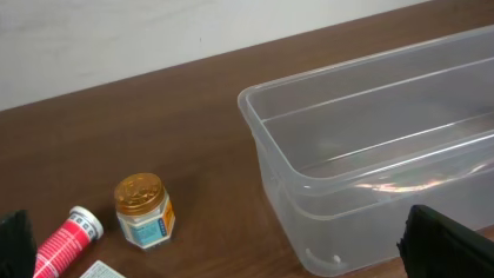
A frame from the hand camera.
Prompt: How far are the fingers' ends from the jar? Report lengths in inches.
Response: 8.5 inches in a straight line.

